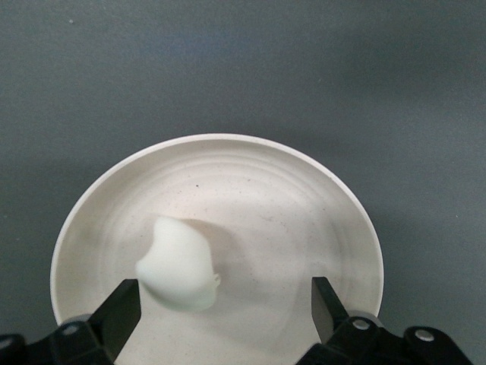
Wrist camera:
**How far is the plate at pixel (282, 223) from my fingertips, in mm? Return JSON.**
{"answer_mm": 59}

